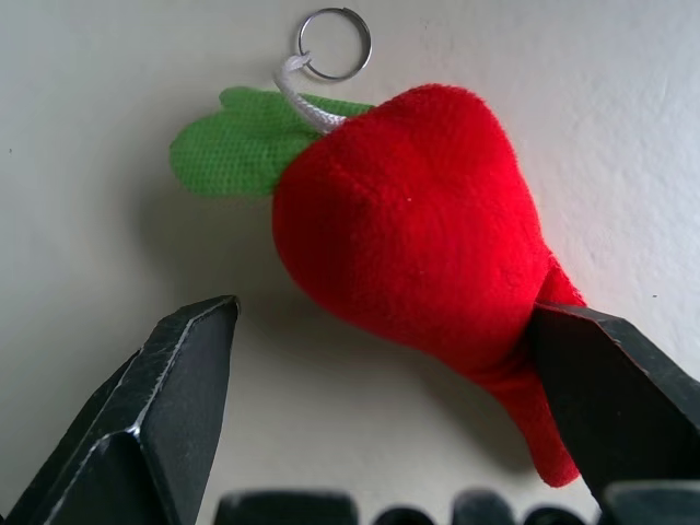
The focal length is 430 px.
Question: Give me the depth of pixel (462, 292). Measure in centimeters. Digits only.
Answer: 7.9

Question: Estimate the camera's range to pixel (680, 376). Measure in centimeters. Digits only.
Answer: 6.4

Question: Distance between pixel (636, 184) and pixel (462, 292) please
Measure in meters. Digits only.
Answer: 0.073

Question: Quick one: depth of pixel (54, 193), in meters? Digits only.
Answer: 0.119

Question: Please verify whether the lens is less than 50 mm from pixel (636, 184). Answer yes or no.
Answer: No.

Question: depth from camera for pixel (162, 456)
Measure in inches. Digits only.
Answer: 2.5

